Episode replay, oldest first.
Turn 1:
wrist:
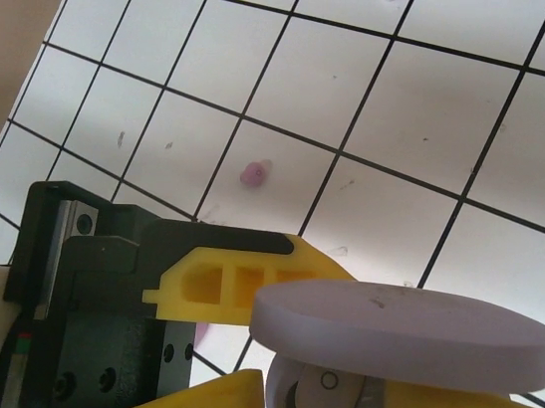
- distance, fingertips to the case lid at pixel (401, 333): 4 centimetres
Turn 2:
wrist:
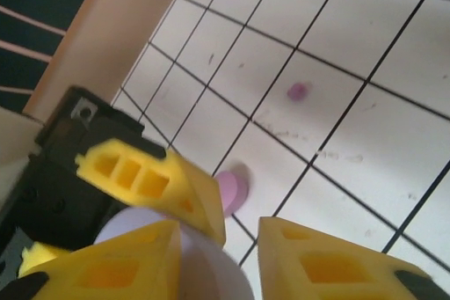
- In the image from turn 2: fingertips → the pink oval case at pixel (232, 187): 29 centimetres
